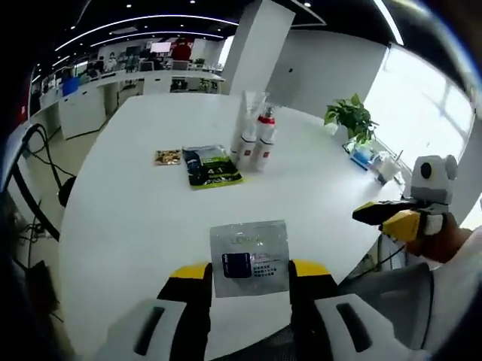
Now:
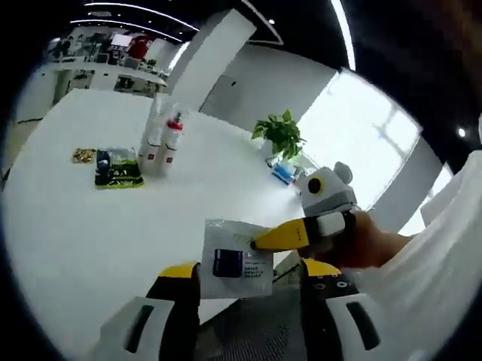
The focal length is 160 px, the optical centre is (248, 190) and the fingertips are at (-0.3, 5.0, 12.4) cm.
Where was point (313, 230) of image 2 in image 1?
[421, 227]
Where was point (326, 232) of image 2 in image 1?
[429, 231]
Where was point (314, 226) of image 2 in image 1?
[423, 223]
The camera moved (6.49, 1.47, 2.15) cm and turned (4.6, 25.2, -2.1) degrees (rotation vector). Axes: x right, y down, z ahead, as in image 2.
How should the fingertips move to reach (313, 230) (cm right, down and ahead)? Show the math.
Match in image 1: (421, 227)
Lens distortion: too large to triangulate
Depth by eye ≈ 14.1 cm
Right of the camera ≈ 6.3 cm
Down from the camera ≈ 3.9 cm
From the fingertips = (right, down, depth) − fingertips = (6.3, 3.9, 14.1) − (-0.3, 5.0, 12.4) = (6.6, -1.1, 1.7) cm
Between the fingers? no
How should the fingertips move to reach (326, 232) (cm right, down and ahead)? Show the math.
Match in image 1: (429, 231)
Lens distortion: too large to triangulate
Depth by eye ≈ 13.7 cm
Right of the camera ≈ 7.5 cm
Down from the camera ≈ 4.0 cm
From the fingertips = (right, down, depth) − fingertips = (7.5, 4.0, 13.7) − (-0.3, 5.0, 12.4) = (7.8, -1.0, 1.3) cm
Between the fingers? no
